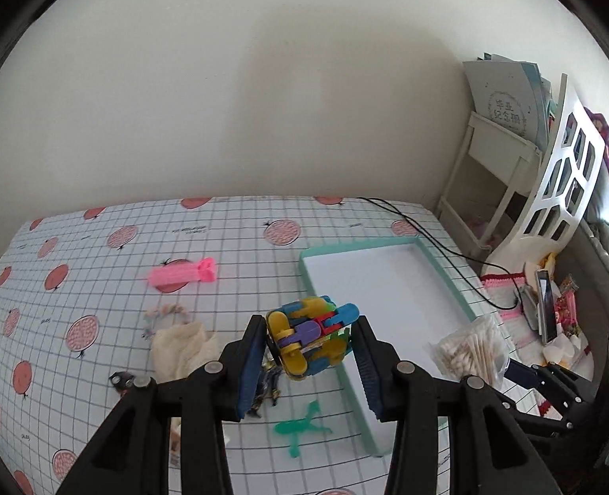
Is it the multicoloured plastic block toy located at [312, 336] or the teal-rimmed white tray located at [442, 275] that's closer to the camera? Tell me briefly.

The multicoloured plastic block toy, by the look of it.

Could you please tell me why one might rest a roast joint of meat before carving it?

Resting lets the juices settle back through the meat, so it stays moister when carved.

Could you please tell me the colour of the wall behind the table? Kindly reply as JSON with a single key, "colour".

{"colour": "white"}

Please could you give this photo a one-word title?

Grasp

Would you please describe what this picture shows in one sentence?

Two black gripper fingers hold a colourful plastic toy above a table with a checked, fruit-patterned cloth, where a white board and various small items are lying.

